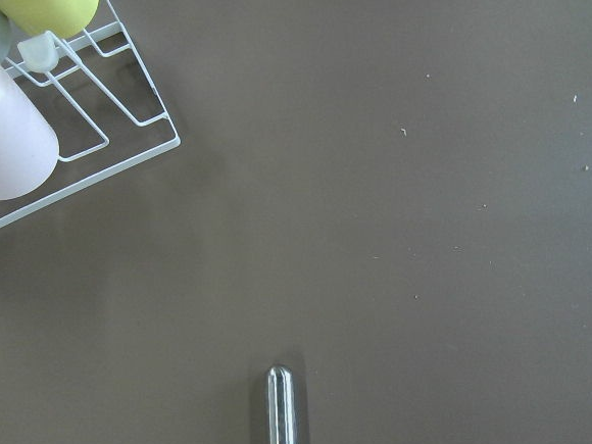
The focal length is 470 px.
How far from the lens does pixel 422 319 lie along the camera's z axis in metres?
0.414

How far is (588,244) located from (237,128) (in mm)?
341

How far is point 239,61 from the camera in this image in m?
0.458

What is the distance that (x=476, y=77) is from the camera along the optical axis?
468 mm

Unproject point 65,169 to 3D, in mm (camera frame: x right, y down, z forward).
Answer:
(-206, -47, 425)

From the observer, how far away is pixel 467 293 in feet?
1.383

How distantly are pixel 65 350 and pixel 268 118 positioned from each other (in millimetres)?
269

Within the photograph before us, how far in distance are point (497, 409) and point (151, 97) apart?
1.358 ft

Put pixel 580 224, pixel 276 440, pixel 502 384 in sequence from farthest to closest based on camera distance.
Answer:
pixel 580 224
pixel 502 384
pixel 276 440

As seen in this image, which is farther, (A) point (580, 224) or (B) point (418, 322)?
(A) point (580, 224)

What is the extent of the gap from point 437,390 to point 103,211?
1.078ft

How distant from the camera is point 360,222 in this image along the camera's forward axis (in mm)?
430

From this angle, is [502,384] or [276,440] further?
[502,384]

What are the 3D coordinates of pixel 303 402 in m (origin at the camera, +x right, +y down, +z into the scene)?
(0.006, 0.151, 0.394)

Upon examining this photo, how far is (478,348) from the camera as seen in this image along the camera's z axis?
16.19 inches

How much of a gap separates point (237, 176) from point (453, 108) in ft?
0.712

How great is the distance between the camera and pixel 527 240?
43.5 centimetres

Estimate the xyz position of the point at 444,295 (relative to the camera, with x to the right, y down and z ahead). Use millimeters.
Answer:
(131, 65, 420)

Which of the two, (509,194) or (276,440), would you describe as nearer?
(276,440)

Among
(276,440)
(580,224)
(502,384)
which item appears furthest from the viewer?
(580,224)

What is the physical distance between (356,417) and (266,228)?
7.02 inches

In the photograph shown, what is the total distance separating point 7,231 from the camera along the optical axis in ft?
1.351

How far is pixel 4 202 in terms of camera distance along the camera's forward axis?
16.40 inches
